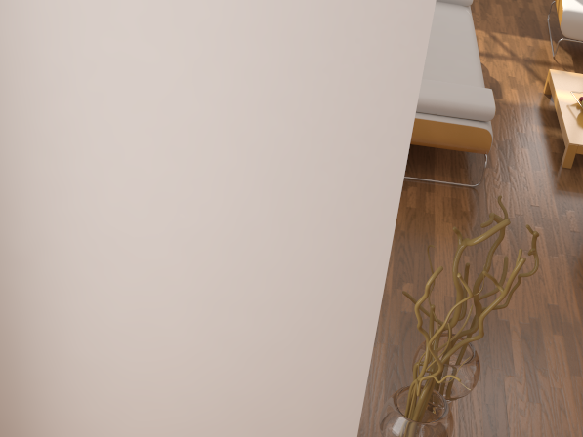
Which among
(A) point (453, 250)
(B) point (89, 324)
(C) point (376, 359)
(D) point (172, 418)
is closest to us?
(B) point (89, 324)

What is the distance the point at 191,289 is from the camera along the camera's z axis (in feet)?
6.92

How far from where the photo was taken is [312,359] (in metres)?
2.18

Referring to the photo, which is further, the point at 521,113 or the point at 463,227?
the point at 521,113

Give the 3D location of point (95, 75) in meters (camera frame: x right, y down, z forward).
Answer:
(-0.40, -0.29, 1.84)

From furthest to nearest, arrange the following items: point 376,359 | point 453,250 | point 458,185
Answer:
point 458,185 → point 453,250 → point 376,359

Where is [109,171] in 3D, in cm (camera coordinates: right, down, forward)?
(-40, -10, 196)

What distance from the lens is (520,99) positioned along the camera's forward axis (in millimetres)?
5280

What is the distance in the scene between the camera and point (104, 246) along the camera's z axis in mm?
2073

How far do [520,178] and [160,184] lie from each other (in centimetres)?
290

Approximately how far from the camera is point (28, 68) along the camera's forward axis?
1.85 m

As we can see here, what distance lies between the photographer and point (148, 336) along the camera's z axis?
87.0 inches

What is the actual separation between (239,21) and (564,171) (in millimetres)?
3248

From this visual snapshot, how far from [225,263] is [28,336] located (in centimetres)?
58

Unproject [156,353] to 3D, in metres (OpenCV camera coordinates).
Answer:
(-0.34, 0.35, 2.24)

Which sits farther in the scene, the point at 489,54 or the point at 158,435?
the point at 489,54

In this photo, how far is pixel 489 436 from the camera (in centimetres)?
292

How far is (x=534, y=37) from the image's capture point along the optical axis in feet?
20.4

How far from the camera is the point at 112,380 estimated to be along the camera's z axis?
91.1 inches

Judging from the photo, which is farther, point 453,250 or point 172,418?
point 453,250

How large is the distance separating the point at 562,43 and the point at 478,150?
2399mm

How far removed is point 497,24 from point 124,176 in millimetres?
4970

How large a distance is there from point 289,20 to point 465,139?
2.61 metres
